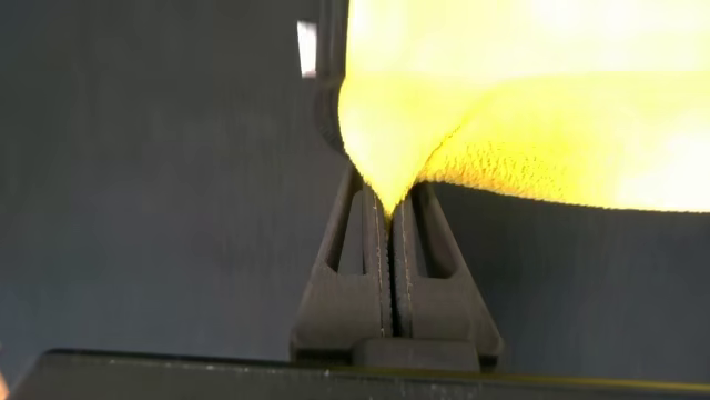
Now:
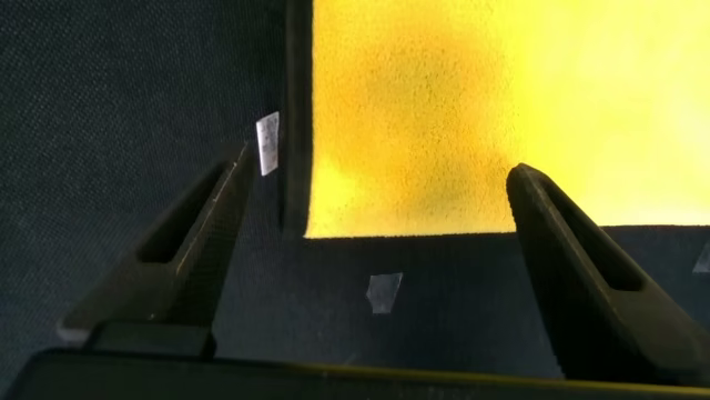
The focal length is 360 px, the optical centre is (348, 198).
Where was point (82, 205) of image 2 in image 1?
[155, 94]
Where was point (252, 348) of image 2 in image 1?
[280, 198]
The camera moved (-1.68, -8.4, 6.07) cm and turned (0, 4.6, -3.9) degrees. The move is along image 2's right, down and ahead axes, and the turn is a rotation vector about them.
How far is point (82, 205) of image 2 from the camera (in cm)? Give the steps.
Match in image 1: (155, 94)
Lens distortion: small
Without the rotation = (155, 94) rotated by (0, -4.6, 3.9) degrees = (124, 75)
Shift in y = 75 - 205 = -130 px
Pixels from centre = 75 - 198 = -123 px
Depth = (focal length * move down - pixels from centre * move ahead) / shift = (360 * (-8.4) - (-123) * 6.07) / (-130) = (-3024 - (-746.61)) / (-130) = -2277.39 / (-130) = 17.5 cm
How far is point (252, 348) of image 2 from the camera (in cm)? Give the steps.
Match in image 1: (280, 198)
Lens distortion: small
Without the rotation = (280, 198) rotated by (0, -4.6, 3.9) degrees = (250, 192)
Shift in y = 192 - 348 = -156 px
Pixels from centre = 192 - 198 = -6 px
Depth = (focal length * move down - pixels from centre * move ahead) / shift = (360 * (-8.4) - (-6) * 6.07) / (-156) = (-3024 - (-36.42)) / (-156) = -2987.58 / (-156) = 19.2 cm
